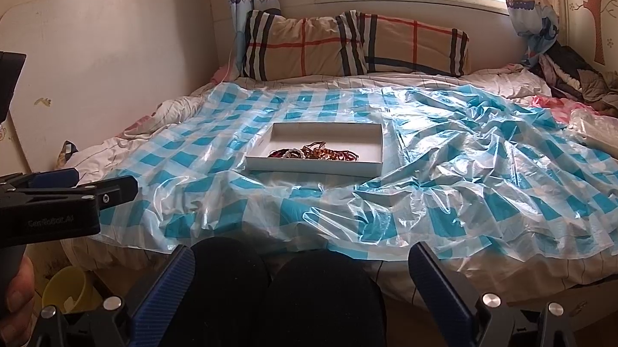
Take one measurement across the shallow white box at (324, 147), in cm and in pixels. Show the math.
Physical size ~ 30.3 cm
Opposite edges: (256, 143), (383, 151)
Size in the image = sqrt((383 - 256)**2 + (151 - 143)**2) = 127 px
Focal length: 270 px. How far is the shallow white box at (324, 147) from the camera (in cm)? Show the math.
Distance = focal length * physical size / size in the image = 270 * 30.3 / 127 = 64.4 cm
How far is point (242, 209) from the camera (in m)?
0.389
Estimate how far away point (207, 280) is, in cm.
27.6
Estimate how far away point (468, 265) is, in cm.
27.6
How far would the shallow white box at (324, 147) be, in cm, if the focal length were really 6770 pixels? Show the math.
Distance = focal length * physical size / size in the image = 6770 * 30.3 / 127 = 1615.2 cm
